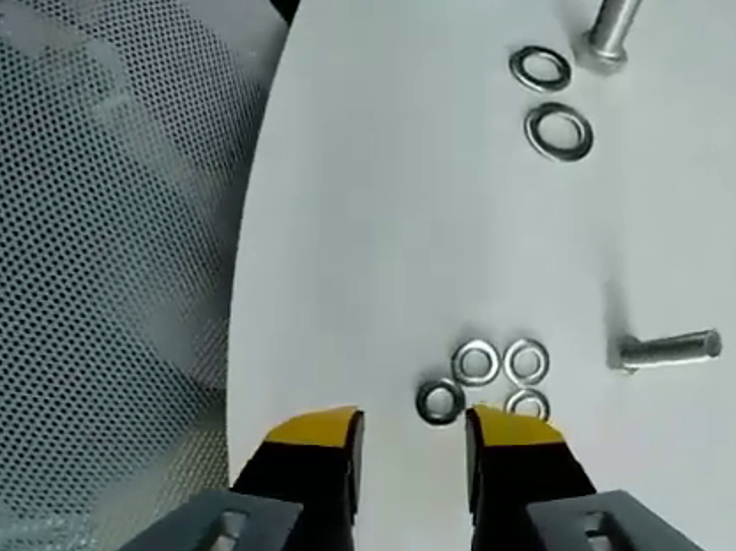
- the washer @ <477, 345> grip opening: 1.8 centimetres
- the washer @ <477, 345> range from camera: 14.1 centimetres
